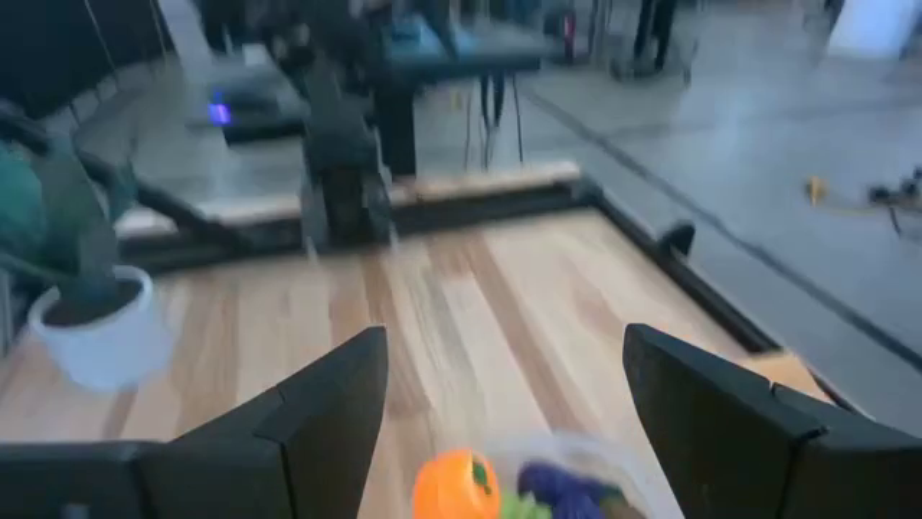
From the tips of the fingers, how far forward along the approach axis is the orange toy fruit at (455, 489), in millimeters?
112 mm
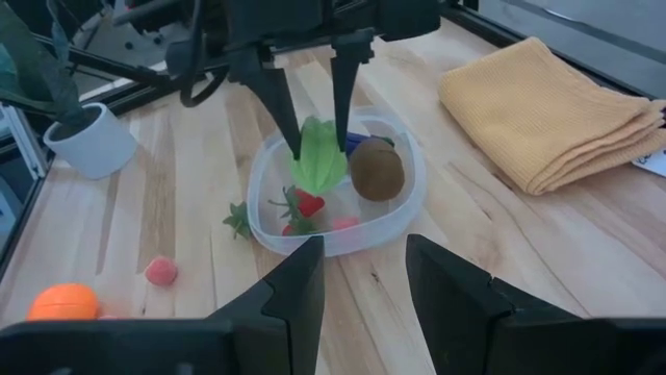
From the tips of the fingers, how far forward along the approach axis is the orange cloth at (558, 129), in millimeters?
219 mm
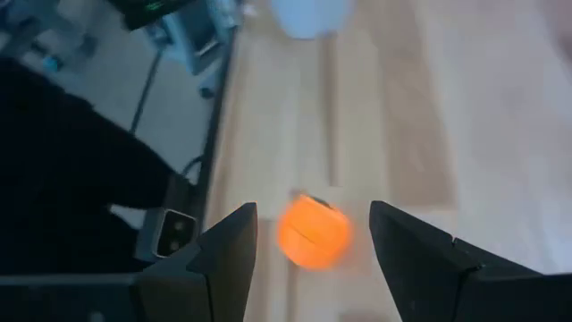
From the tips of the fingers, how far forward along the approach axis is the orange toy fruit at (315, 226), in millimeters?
75 mm
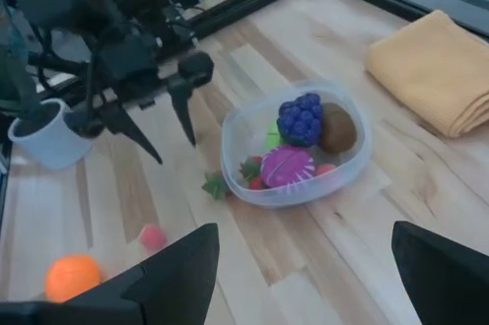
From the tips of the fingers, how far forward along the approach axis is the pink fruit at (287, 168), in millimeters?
215 mm
